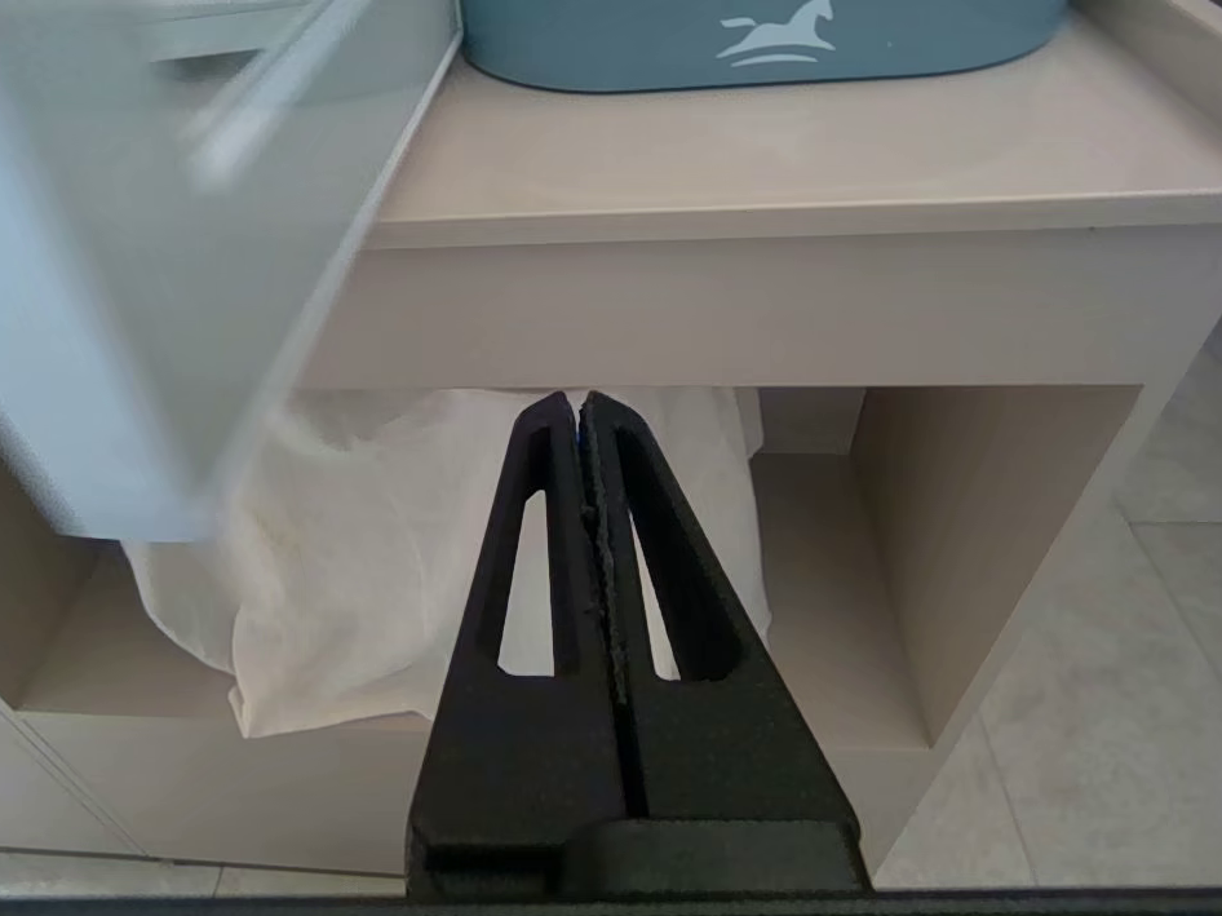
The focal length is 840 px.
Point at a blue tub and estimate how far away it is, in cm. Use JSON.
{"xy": [583, 51], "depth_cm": 42.2}
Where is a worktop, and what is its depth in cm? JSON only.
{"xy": [840, 167], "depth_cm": 36.2}
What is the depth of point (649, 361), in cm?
41.2
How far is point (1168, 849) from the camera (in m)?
1.001
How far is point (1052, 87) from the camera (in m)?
0.400
